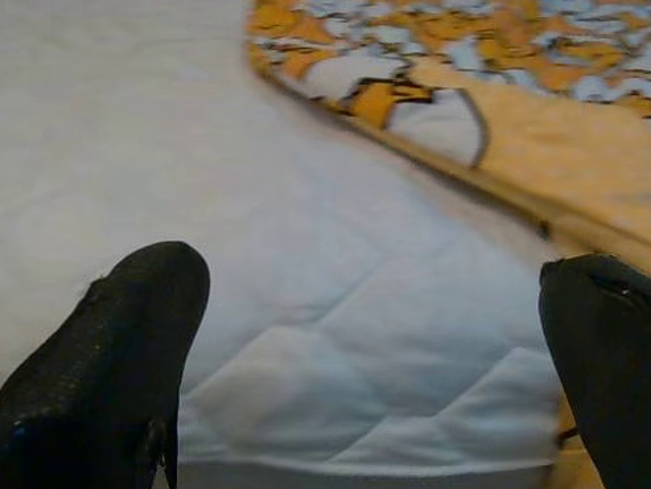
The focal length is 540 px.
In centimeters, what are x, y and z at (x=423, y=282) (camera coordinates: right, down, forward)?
(8.0, 3.1, 44.4)

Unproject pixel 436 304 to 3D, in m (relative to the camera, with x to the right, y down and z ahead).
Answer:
(0.089, 0.049, 0.436)

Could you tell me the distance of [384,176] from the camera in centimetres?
54.4

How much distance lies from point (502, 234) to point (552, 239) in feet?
0.136

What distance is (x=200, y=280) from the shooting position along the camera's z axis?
0.099 meters

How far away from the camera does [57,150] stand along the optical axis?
56.4cm

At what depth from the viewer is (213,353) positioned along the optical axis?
0.414 m

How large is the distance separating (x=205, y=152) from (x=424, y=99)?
233mm

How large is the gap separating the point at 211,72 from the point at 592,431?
2.451 ft

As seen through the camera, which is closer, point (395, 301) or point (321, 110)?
point (395, 301)

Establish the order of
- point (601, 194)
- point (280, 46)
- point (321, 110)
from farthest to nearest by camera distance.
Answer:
point (280, 46) > point (321, 110) > point (601, 194)

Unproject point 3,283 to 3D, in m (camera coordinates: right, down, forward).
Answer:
(-0.251, 0.030, 0.423)

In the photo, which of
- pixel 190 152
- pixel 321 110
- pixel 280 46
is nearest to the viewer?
pixel 190 152

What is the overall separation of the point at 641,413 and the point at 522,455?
424 millimetres

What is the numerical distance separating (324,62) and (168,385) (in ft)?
1.980

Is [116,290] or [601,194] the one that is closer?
[116,290]

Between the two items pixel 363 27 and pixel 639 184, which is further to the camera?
pixel 363 27

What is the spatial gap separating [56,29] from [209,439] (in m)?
0.758

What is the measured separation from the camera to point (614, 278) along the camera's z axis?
0.083m

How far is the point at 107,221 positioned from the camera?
47.7 cm

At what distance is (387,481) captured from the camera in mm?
462

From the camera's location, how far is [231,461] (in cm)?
43.8

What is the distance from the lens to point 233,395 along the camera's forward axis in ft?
1.364
